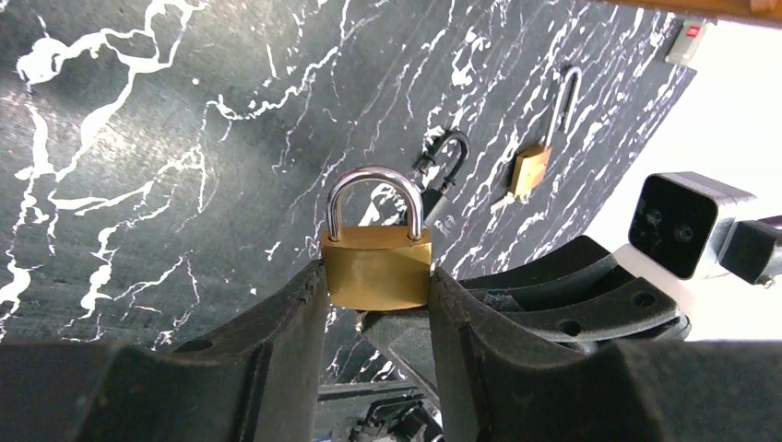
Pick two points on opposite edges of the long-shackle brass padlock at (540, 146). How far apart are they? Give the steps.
True size ≈ 14.9 cm
Opposite edges: (514, 196), (581, 70)
Size in the image = sqrt((581 - 514)^2 + (196 - 70)^2) = 143 px
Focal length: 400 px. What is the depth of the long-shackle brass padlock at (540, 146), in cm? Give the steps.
Depth = focal length * true size / size in the image = 400 * 14.9 / 143 = 41.7 cm
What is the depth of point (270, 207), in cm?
26.2
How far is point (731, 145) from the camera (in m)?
0.666
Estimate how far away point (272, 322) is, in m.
0.089
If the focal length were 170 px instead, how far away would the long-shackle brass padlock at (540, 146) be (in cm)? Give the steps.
Depth = focal length * true size / size in the image = 170 * 14.9 / 143 = 17.7 cm
